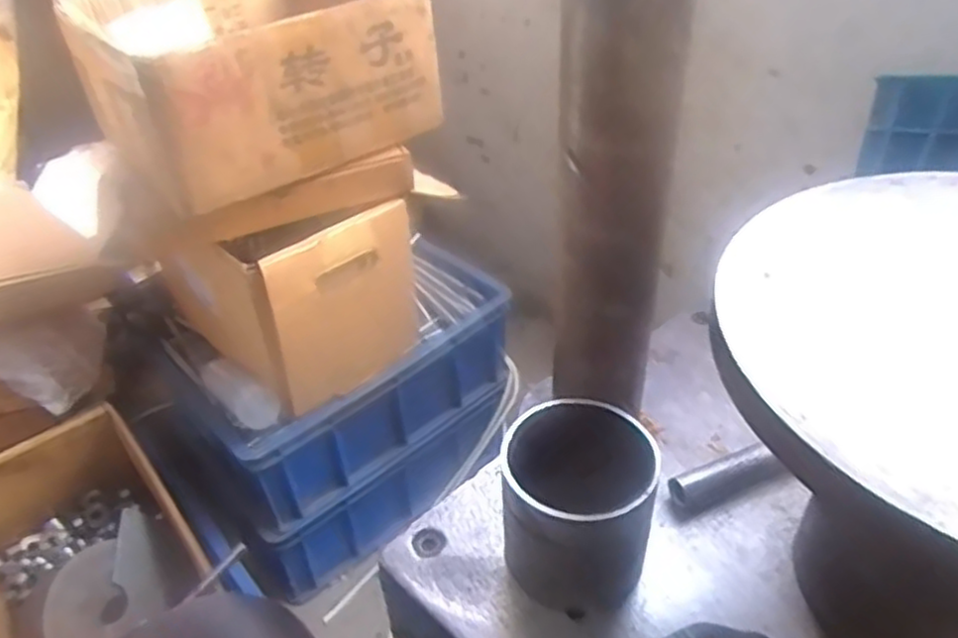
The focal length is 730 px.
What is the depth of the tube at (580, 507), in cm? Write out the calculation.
Opposite edges: (579, 399), (579, 616)
Actual size ≈ 13.0 cm
Size in pixels = 616 - 399 = 217 px
Distance = focal length · actual size / size in pixels = 730 · 13.0 / 217 = 43.7 cm
